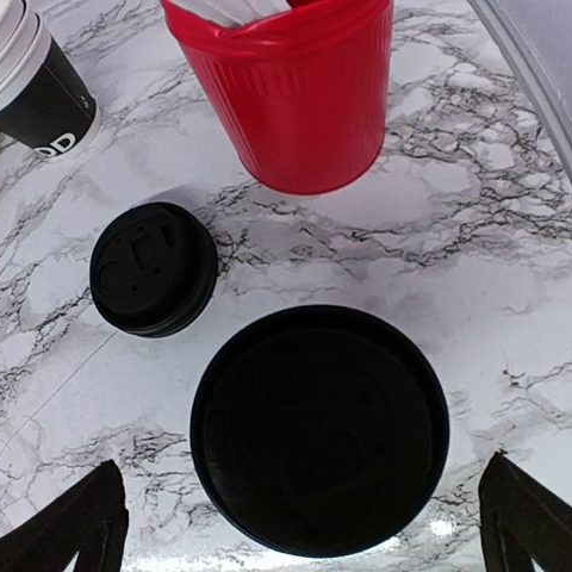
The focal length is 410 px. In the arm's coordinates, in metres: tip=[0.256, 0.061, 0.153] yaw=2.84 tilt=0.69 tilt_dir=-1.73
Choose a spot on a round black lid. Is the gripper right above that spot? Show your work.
Round black lid: at (321, 431)
Going straight down, the gripper lands at: (312, 468)
Offset right in the image ≈ 0.003 m
Offset up in the image ≈ 0.011 m
Image right, in the arm's axes = (cos(yaw), sin(yaw)) = (cos(2.84), sin(2.84)) = (-0.955, 0.297)
Image up, in the arm's axes = (-sin(yaw), cos(yaw)) = (-0.297, -0.955)
Move = offset right × image right + offset up × image up = 0.003 × (-0.955, 0.297) + 0.011 × (-0.297, -0.955) = (-0.006, -0.010) m
New position = tip + move = (0.256, 0.061) + (-0.006, -0.010) = (0.250, 0.051) m
Distance to move = √((-0.006)² + (-0.010)²) = 0.012 m
Lined up (within 0.02 m)? 0.012 < 0.02, so yes
